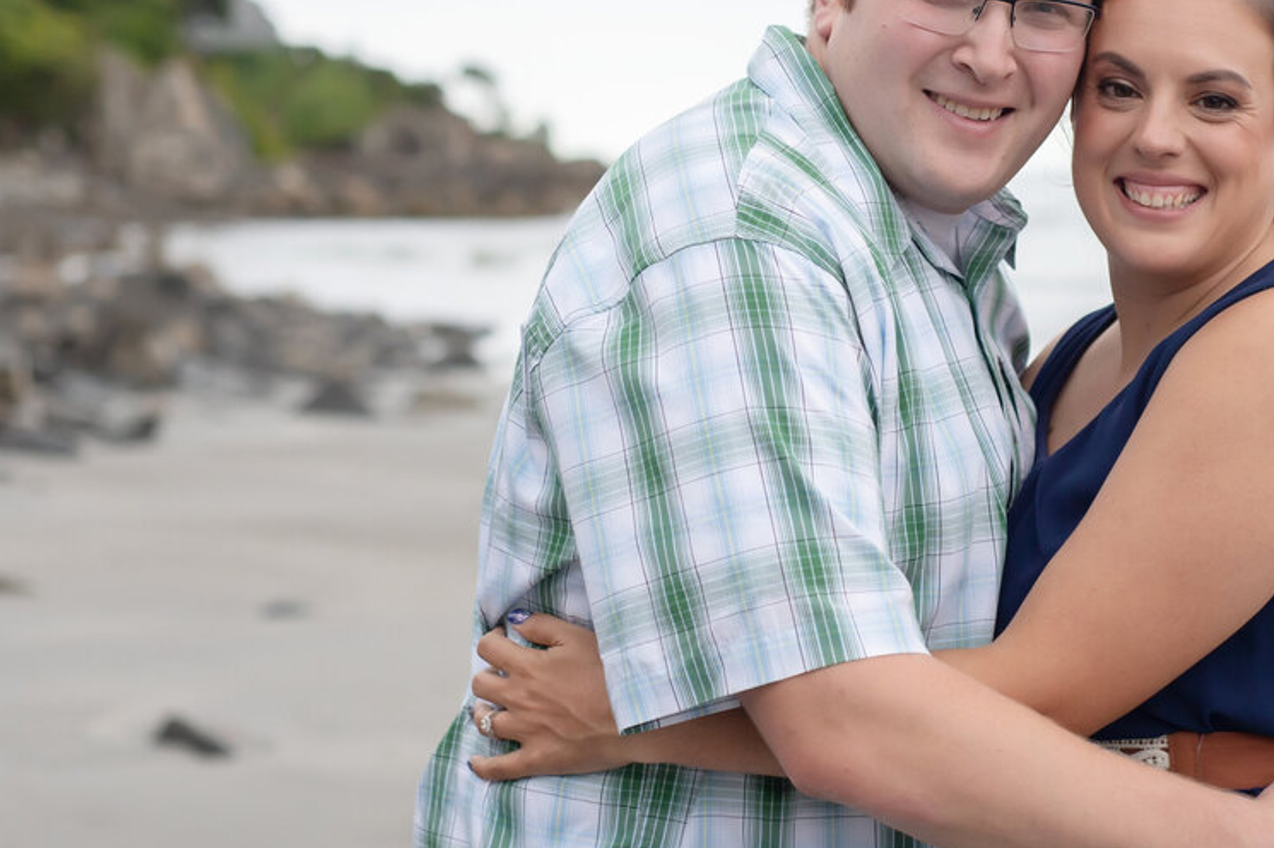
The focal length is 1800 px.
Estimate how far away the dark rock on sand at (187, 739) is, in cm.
563.7
